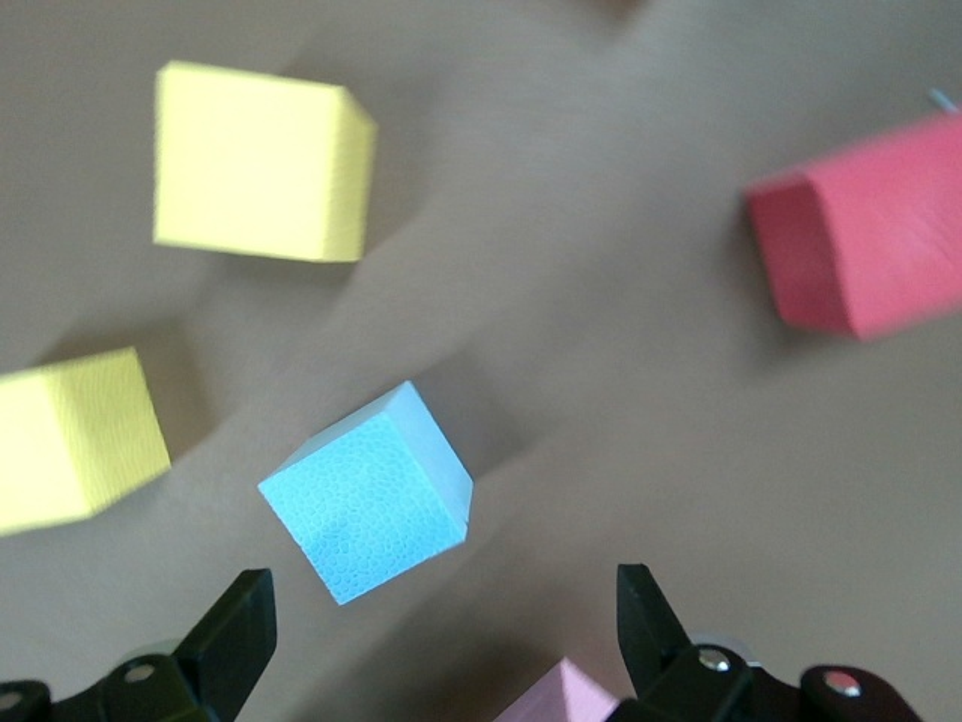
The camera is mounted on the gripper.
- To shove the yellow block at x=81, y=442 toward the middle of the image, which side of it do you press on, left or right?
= left
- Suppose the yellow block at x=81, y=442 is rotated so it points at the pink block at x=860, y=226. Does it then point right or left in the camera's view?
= right
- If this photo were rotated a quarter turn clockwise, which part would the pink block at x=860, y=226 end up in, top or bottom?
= bottom
